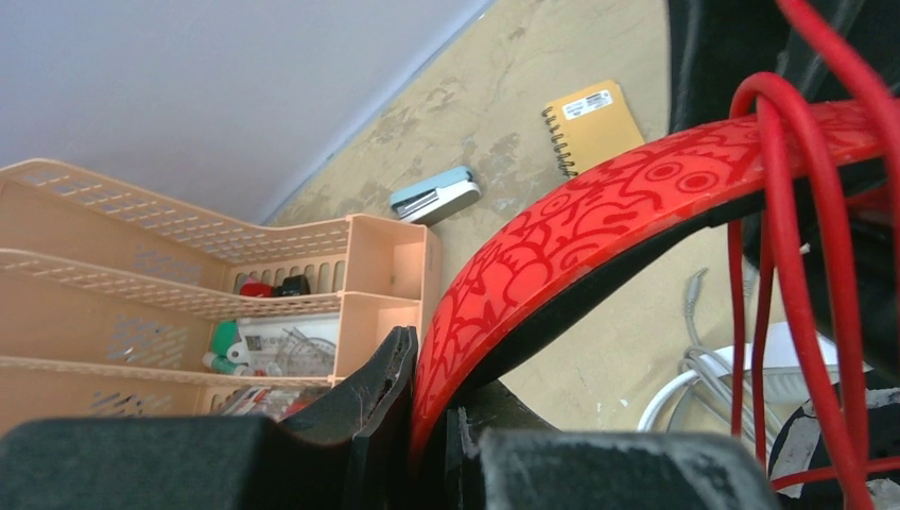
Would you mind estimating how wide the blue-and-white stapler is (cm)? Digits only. 4.8
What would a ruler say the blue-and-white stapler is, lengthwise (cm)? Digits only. 9.8
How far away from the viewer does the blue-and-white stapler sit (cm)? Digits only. 50.8
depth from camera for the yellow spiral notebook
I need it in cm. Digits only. 48.8
